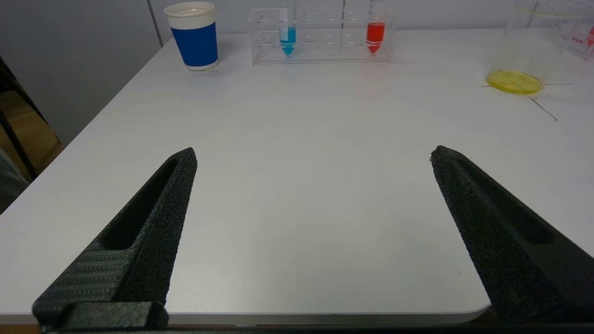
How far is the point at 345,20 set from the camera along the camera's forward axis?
648mm

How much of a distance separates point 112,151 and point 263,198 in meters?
0.205

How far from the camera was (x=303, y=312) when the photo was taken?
21.3 cm

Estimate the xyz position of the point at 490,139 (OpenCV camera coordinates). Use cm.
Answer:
(23.5, -3.0, 35.5)

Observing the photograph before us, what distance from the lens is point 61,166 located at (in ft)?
1.124

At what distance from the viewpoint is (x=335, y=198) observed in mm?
292

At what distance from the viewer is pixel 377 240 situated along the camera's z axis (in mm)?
256

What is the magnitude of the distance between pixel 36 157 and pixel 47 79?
900 millimetres

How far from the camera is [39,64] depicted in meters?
0.767

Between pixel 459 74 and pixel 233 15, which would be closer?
pixel 459 74

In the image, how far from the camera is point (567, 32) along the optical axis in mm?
394

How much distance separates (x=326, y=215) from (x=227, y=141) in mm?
162

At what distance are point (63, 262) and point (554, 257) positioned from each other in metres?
0.320

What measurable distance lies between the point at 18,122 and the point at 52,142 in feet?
1.188

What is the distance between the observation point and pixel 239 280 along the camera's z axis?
0.234 metres

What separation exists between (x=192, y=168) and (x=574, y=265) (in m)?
0.114

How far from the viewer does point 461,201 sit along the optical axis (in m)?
0.100

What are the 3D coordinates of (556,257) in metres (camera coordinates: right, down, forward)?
(0.061, 0.022, 0.069)

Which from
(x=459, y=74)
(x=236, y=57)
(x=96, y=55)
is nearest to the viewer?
(x=459, y=74)

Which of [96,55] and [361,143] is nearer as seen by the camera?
[361,143]

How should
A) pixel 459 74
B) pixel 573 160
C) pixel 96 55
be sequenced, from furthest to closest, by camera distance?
pixel 96 55, pixel 459 74, pixel 573 160

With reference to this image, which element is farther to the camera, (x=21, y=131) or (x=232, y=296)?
(x=21, y=131)

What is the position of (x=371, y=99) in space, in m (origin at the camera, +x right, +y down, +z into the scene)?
(0.111, -0.094, 0.431)
